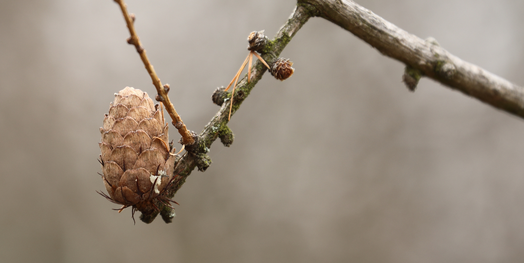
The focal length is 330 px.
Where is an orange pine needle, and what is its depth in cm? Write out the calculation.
Position in the image: (238, 72)
Edge pixels: (226, 90), (249, 55)
Apparent span = sqrt((249 - 226)**2 + (90 - 55)**2) = 42 px
Physical span ~ 1.2 cm
Depth = focal length * physical span / apparent span = 330 * 1.2 / 42 = 9.4 cm
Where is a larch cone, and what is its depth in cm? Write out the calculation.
Position in the image: (136, 154)
Edge pixels: (128, 87), (145, 221)
Apparent span = sqrt((145 - 128)**2 + (221 - 87)**2) = 135 px
Physical span ~ 3.2 cm
Depth = focal length * physical span / apparent span = 330 * 3.2 / 135 = 7.8 cm
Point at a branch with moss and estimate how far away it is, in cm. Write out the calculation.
Position in the image: (224, 102)
Edge pixels: (149, 221), (305, 6)
Apparent span = sqrt((305 - 149)**2 + (221 - 6)**2) = 266 px
Physical span ~ 7.4 cm
Depth = focal length * physical span / apparent span = 330 * 7.4 / 266 = 9.2 cm
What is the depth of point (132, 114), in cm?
7.9
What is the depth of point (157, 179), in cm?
8.0
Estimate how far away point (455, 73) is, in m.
0.090
